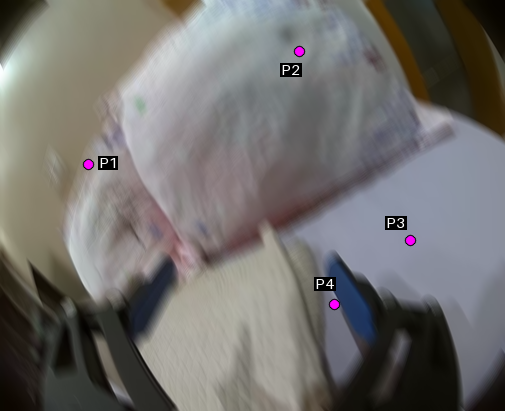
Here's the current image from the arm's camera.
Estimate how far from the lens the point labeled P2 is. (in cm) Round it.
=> Somewhere near 14 cm.
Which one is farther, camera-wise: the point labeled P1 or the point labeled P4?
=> The point labeled P1 is the more distant one.
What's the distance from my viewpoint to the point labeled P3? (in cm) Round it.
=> Depth: 13 cm.
